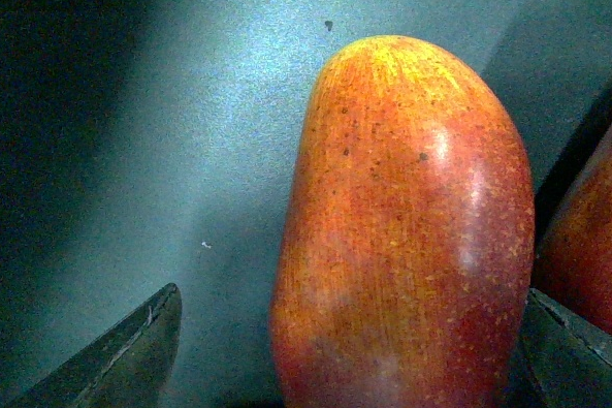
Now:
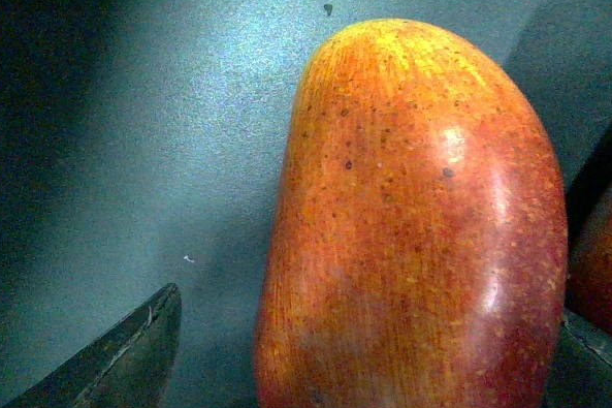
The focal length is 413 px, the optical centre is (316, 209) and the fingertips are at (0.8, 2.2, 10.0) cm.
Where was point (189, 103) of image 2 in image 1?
[208, 107]
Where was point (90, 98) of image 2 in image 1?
[121, 103]
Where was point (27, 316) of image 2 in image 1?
[62, 296]
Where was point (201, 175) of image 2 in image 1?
[218, 170]
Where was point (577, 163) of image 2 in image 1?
[550, 160]
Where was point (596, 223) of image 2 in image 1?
[560, 212]
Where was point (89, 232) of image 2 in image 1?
[118, 221]
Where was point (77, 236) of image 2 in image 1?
[108, 223]
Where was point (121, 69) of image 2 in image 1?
[148, 77]
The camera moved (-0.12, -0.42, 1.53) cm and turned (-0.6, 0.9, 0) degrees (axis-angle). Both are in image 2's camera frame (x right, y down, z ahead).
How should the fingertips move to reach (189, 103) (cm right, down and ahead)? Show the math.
Match in image 1: (208, 107)
Lens distortion: small
Without the rotation = (208, 107) rotated by (0.6, -0.9, 0) degrees = (201, 102)
Shift in x = 201 - 189 = 12 px
Pixels from centre = 201 - 316 = -115 px
Depth = (focal length · move right - pixels from centre · move ahead) / shift = (413 · (-0.12) - (-115) · 1.53) / 12 = (-49.56 - (-175.95)) / 12 = 126.39 / 12 = 10.5 cm
Right of the camera = (x - centre x) · depth / focal length = (189 - 316) · 10.5 / 413 = -3.2 cm
Down from the camera = (y - centre y) · depth / focal length = (103 - 209) · 10.5 / 413 = -2.7 cm
From the fingertips = (right, down, depth) - fingertips = (-3.2, -2.7, 10.5) - (0.8, 2.2, 10.0) = (-4.0, -4.9, 0.5) cm
Would the fingertips close on that exact spot? no
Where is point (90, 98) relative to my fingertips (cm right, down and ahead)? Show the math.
Match in image 1: (121, 103)
Lens distortion: small
Without the rotation = (121, 103) rotated by (0.6, -0.9, 0) degrees = (112, 98)
Shift in x = 112 - 90 = 22 px
Pixels from centre = 112 - 316 = -204 px
Depth = (focal length · move right - pixels from centre · move ahead) / shift = (413 · (-0.12) - (-204) · 1.53) / 22 = (-49.56 - (-312.12)) / 22 = 262.56 / 22 = 11.9 cm
Right of the camera = (x - centre x) · depth / focal length = (90 - 316) · 11.9 / 413 = -6.5 cm
Down from the camera = (y - centre y) · depth / focal length = (98 - 209) · 11.9 / 413 = -3.2 cm
From the fingertips = (right, down, depth) - fingertips = (-6.5, -3.2, 11.9) - (0.8, 2.2, 10.0) = (-7.3, -5.4, 1.9) cm
Would the fingertips close on that exact spot? no
